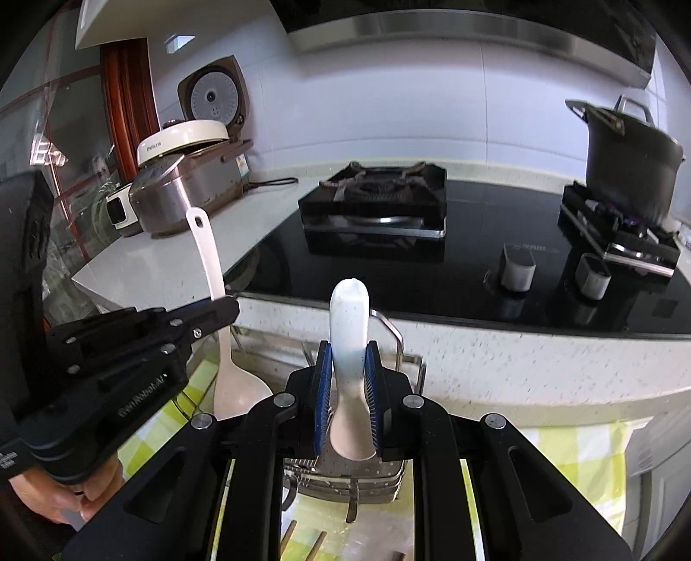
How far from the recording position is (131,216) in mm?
599

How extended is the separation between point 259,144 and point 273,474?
867mm

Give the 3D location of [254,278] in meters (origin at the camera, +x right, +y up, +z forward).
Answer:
(-0.114, 0.009, 0.314)

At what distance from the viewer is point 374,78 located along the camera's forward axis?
51.3 centimetres

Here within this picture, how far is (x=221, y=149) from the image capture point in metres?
0.540

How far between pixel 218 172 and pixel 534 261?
64.4cm

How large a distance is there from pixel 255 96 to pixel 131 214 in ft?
1.698

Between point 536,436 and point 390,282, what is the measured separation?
0.785 feet

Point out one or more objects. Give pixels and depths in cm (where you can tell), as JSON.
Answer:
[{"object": "ladle", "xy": [212, 255], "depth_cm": 15.5}, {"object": "short white ceramic spoon", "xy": [349, 319], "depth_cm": 11.3}, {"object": "rack", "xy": [391, 332]}]

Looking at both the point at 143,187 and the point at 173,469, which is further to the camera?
the point at 143,187

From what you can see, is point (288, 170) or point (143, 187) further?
point (288, 170)

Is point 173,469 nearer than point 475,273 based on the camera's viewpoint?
Yes

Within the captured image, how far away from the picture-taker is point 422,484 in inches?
1.75

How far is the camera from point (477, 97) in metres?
0.461

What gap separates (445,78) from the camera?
18.09 inches

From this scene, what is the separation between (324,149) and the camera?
679 mm

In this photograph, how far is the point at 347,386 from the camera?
116 mm

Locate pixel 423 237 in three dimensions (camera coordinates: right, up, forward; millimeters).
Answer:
(101, 63, 341)
